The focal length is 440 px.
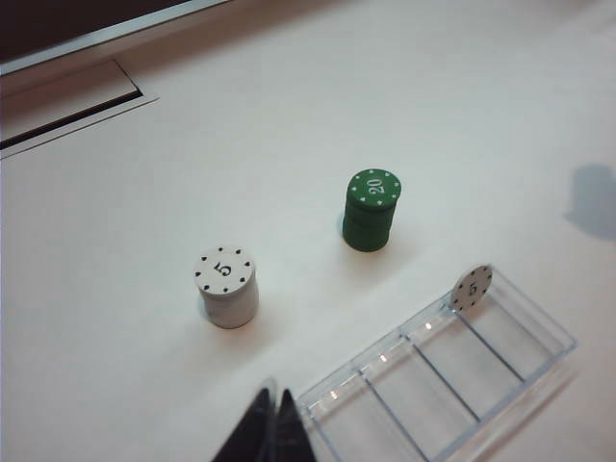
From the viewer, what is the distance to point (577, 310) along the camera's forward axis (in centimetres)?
31.7

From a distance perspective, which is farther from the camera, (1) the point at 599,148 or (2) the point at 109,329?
(1) the point at 599,148

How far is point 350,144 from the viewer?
0.433m

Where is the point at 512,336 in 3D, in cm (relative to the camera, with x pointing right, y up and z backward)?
(13.6, -7.2, -30.4)

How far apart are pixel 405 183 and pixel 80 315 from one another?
0.286 m

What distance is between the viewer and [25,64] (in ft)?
1.743

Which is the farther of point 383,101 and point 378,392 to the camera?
point 383,101

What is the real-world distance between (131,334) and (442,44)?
0.479 meters

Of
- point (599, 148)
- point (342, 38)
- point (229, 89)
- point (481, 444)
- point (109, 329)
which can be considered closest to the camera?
point (481, 444)

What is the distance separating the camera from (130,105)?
0.478 meters

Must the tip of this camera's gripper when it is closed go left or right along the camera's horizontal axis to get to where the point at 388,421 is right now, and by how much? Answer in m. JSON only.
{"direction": "right", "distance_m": 0.054}

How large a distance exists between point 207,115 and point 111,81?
13.7 centimetres

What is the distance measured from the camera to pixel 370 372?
0.290 m

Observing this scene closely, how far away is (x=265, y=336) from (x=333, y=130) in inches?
9.13

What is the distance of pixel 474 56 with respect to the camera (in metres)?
0.527

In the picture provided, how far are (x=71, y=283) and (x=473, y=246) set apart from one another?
316 millimetres

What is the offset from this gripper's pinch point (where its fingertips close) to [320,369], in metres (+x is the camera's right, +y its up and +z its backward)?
(0.012, -0.054, -0.198)

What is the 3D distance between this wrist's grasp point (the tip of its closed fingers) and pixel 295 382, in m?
0.202

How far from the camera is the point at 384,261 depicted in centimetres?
34.7

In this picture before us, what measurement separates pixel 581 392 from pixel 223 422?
0.229 m

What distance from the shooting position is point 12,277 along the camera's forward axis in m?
0.342

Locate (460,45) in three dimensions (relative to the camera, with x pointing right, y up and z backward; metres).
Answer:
(0.178, 0.231, -0.543)

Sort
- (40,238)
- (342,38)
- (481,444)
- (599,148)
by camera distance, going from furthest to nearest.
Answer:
(342,38), (599,148), (40,238), (481,444)

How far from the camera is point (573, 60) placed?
51.9 centimetres

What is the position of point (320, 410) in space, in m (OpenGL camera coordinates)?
(0.002, -0.112, -0.275)

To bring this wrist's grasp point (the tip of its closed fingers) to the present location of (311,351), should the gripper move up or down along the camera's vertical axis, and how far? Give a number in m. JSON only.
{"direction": "down", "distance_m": 0.044}

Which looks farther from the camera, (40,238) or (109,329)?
(40,238)
